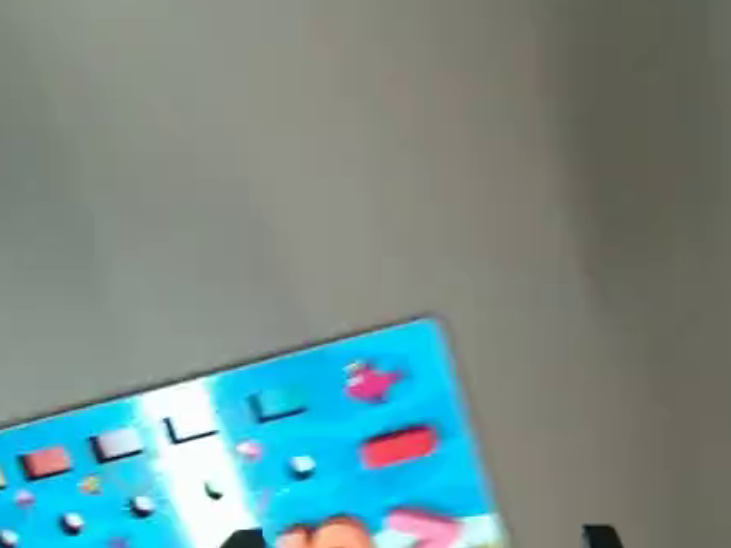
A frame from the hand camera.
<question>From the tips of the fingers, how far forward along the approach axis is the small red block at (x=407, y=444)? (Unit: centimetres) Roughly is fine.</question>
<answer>14 centimetres</answer>
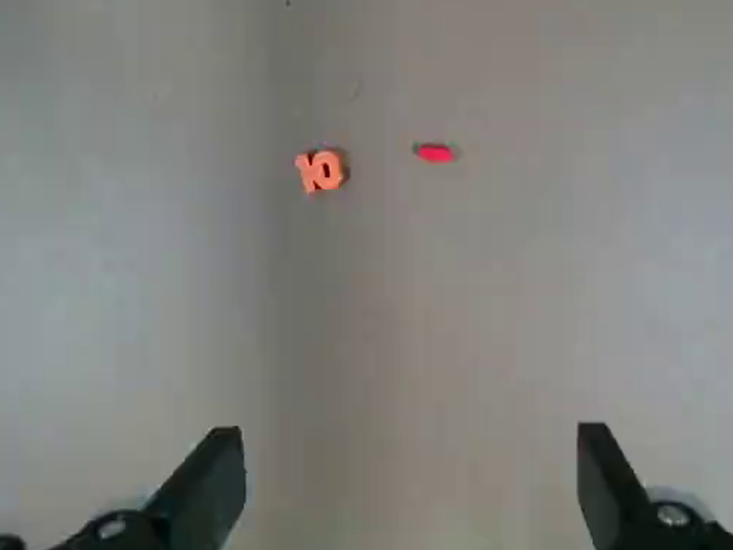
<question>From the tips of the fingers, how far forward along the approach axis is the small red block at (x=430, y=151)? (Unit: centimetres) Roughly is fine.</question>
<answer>40 centimetres</answer>
